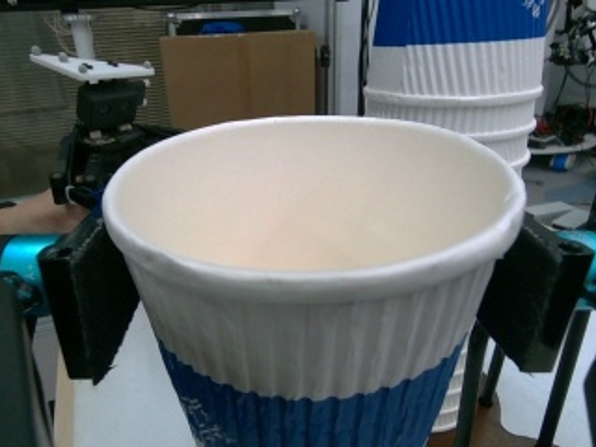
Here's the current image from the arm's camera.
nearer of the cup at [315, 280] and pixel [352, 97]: the cup at [315, 280]
